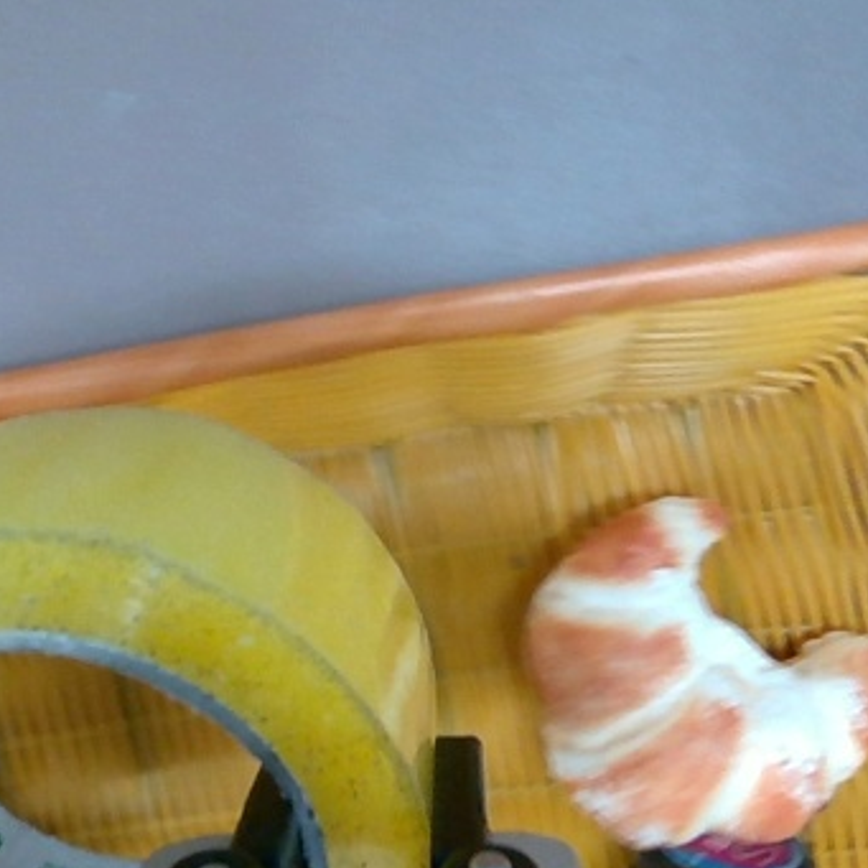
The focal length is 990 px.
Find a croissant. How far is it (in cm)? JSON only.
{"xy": [703, 670], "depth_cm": 25.0}
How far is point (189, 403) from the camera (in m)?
0.222
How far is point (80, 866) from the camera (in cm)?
18.3
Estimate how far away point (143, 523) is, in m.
0.123
